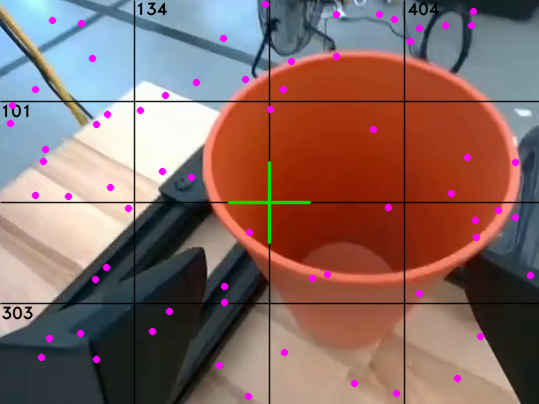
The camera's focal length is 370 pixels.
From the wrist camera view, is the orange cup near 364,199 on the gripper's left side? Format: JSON {"result": false}
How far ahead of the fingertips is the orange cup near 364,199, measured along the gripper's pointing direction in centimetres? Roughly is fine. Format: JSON {"result_cm": 4}
